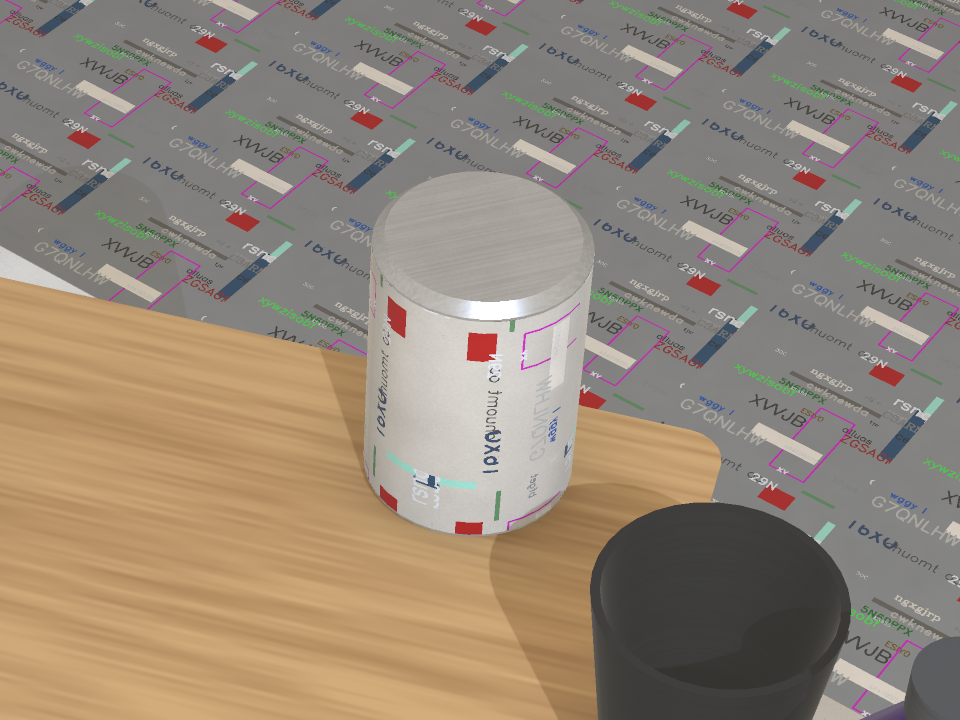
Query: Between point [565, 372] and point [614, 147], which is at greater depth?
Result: Point [614, 147].
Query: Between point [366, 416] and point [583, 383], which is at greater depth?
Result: Point [583, 383].
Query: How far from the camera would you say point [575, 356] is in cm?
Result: 96.9 centimeters.
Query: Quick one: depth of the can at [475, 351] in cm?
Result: 94.1 centimeters.
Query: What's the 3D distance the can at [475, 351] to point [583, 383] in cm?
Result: 145.7 centimeters.
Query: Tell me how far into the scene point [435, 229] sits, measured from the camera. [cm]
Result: 95.6 centimeters.
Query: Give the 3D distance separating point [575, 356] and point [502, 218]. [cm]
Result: 5.3 centimeters.
